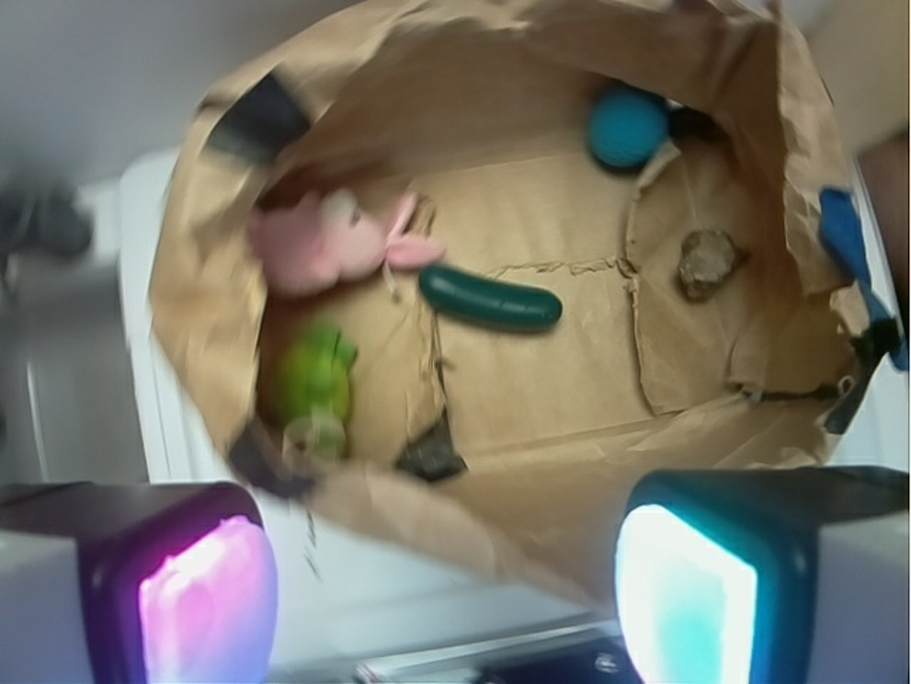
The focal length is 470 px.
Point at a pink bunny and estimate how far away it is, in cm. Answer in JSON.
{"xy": [311, 245], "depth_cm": 22.2}
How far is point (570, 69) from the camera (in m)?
0.225
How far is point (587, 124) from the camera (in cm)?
25.4
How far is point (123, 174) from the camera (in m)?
0.272
